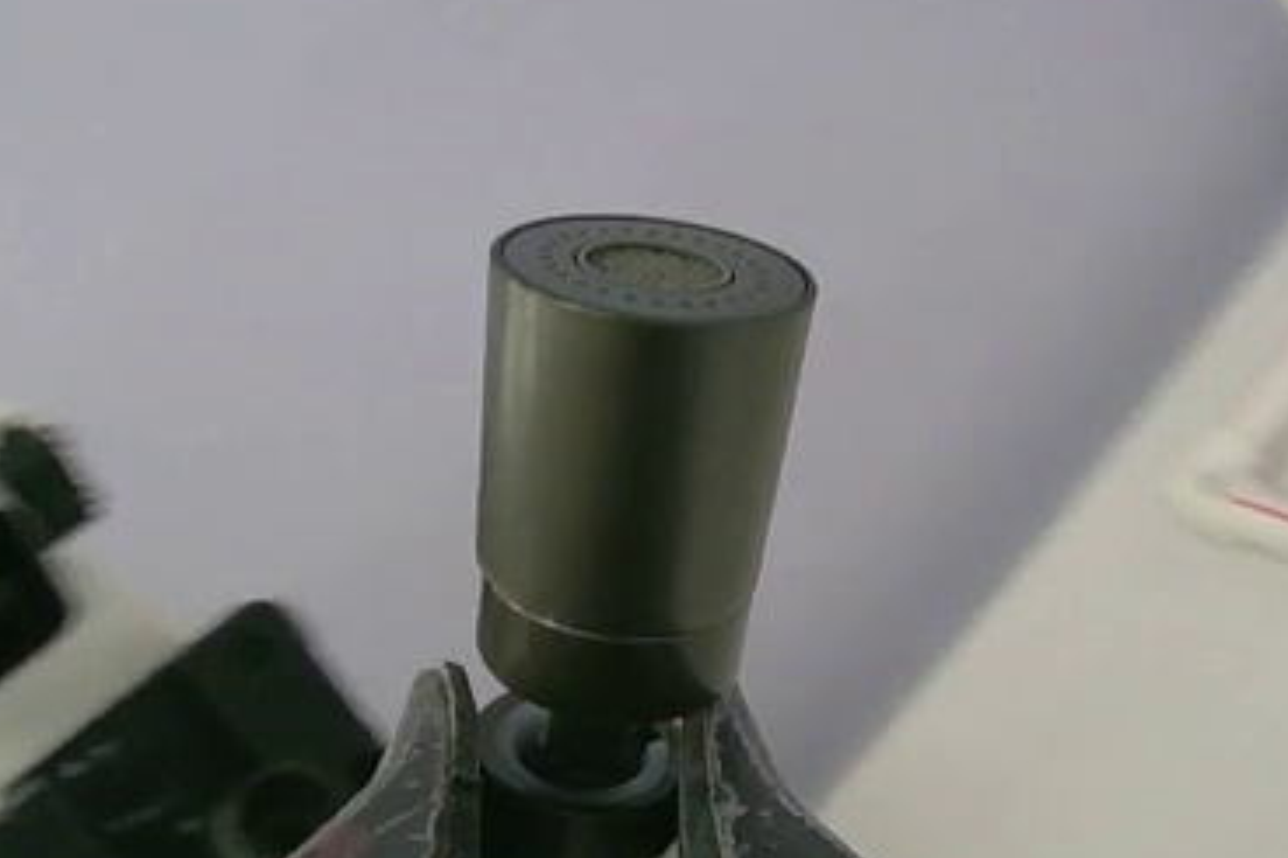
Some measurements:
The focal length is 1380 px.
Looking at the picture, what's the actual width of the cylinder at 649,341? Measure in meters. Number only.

0.025

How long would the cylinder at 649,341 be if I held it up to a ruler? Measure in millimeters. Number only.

44

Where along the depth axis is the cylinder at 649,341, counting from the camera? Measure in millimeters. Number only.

105

